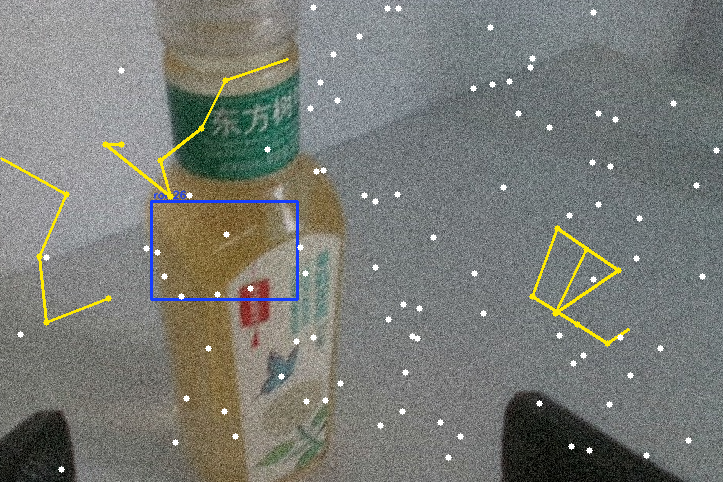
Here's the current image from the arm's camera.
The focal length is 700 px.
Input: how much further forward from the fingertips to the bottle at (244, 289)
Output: 11.7 centimeters or so.
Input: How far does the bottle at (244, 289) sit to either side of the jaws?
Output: Approximately 1.2 centimeters left.
